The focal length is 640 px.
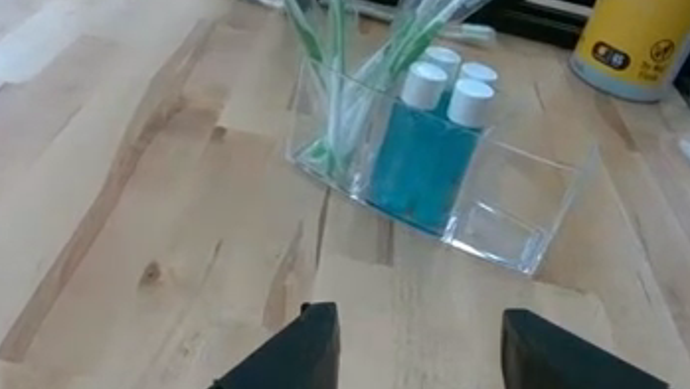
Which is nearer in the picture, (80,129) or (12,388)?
(12,388)

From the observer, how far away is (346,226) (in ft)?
1.09

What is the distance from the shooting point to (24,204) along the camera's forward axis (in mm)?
305

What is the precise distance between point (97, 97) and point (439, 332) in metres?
0.24

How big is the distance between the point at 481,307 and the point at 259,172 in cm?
13.8

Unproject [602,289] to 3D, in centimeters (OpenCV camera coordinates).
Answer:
(13.7, 5.1, 33.5)

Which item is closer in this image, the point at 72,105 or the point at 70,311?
the point at 70,311

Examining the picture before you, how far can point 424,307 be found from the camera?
30.3cm

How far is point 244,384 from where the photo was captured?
0.08 meters

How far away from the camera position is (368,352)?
0.28 metres

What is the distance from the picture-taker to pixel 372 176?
357mm

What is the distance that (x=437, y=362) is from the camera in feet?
0.92

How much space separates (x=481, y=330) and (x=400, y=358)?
0.149ft

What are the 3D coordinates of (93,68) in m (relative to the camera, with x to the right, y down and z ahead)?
(-0.152, -0.076, 0.395)

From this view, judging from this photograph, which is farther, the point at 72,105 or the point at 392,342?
the point at 72,105

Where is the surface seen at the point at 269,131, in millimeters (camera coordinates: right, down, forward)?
(-44, -37, 380)

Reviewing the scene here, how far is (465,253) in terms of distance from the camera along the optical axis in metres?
0.33

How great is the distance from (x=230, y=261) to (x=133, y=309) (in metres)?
0.05

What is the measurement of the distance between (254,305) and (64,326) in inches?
3.07

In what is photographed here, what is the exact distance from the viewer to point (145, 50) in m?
0.42

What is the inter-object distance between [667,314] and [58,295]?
0.30m
